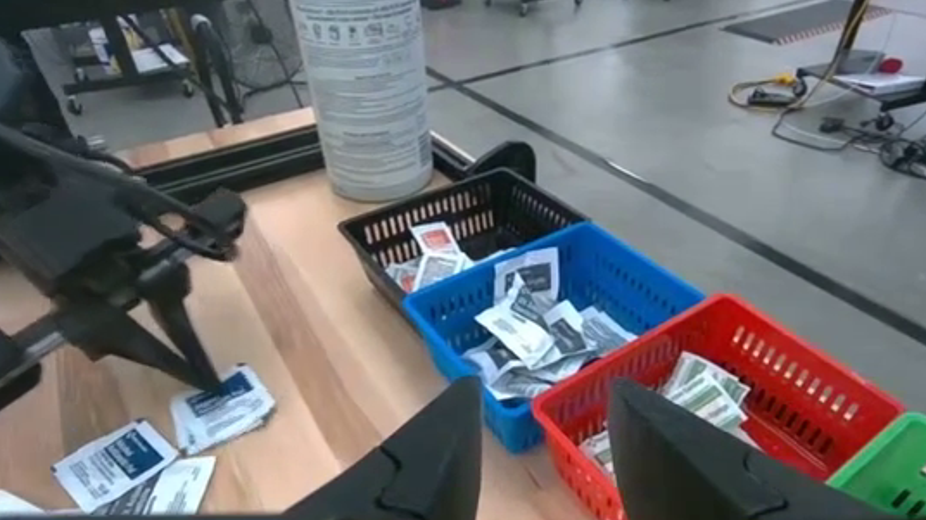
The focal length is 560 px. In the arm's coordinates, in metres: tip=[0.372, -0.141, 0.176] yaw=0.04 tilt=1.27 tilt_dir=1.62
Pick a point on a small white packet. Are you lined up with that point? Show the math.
Small white packet: pixel (121, 458)
Where the gripper would land, going straight down: below the image
Gap right in the image ≈ -0.229 m
Gap up in the image ≈ 0.121 m
Image right, in the arm's axes = (cos(yaw), sin(yaw)) = (cos(0.04), sin(0.04)) = (0.999, 0.040)
Image up, in the arm's axes = (-sin(yaw), cos(yaw)) = (-0.040, 0.999)
Move = gap right × image right + gap up × image up = -0.229 × (0.999, 0.040) + 0.121 × (-0.040, 0.999) = (-0.234, 0.112) m
New position = tip + move = (0.372, -0.141) + (-0.234, 0.112) = (0.138, -0.029) m
Distance to move = √((-0.234)² + 0.112²) = 0.259 m
Lined up (within 0.02 m)? 0.259 ≥ 0.02, so no
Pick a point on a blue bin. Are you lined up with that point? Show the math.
Blue bin: pixel (614, 280)
Where the gripper would land, going straight down: below the image
Gap right in the image ≈ 0.069 m
Gap up in the image ≈ 0.244 m
Image right, in the arm's axes = (cos(yaw), sin(yaw)) = (cos(0.04), sin(0.04)) = (0.999, 0.040)
Image up, in the arm's axes = (-sin(yaw), cos(yaw)) = (-0.040, 0.999)
Move = gap right × image right + gap up × image up = 0.069 × (0.999, 0.040) + 0.244 × (-0.040, 0.999) = (0.059, 0.247) m
New position = tip + move = (0.372, -0.141) + (0.059, 0.247) = (0.431, 0.106) m
Distance to move = √(0.059² + 0.247²) = 0.254 m
Lined up (within 0.02 m)? 0.254 ≥ 0.02, so no
